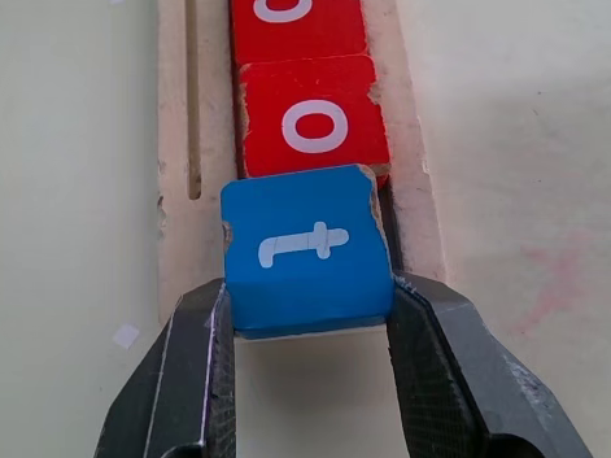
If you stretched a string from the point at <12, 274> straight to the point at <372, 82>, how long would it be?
0.093 metres or so.

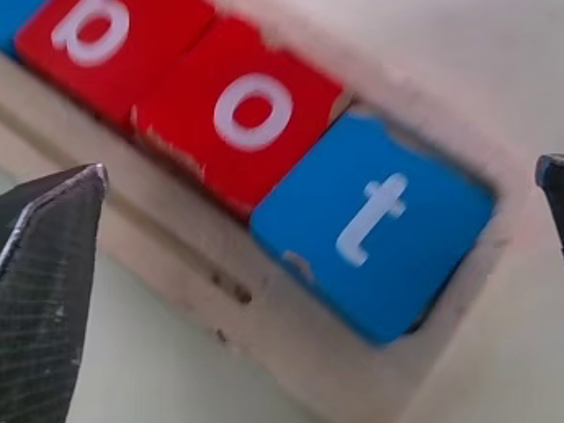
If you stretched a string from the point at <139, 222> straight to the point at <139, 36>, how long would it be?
0.038 metres or so.

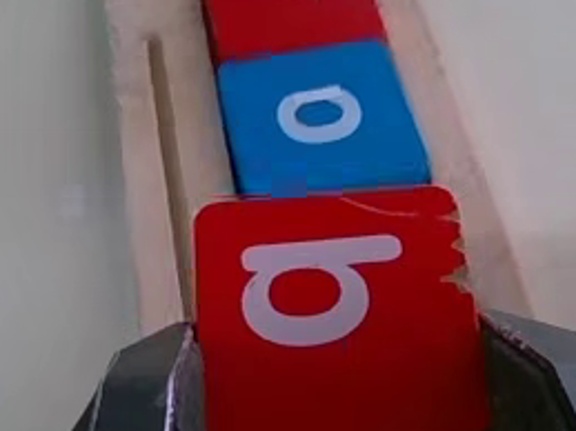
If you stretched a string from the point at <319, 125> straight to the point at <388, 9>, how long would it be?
0.036 metres or so.

